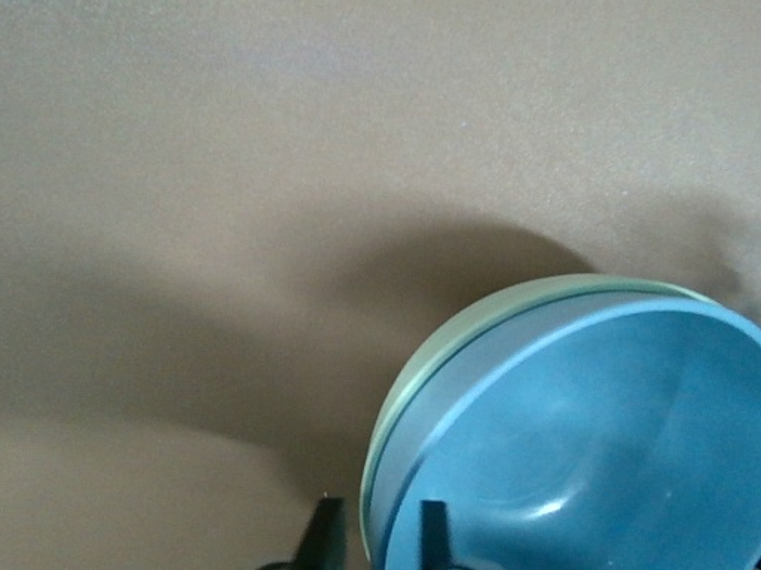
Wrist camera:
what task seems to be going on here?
stacking or unstacking bowls
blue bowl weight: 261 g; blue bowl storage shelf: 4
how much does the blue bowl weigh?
the blue bowl weighs 261 g.
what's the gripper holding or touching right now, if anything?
maybe the rim of the stacked bowls
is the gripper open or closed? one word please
open
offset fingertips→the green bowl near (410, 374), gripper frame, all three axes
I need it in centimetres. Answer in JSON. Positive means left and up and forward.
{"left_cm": -0.9, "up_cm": 5.4, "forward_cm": -1.2}
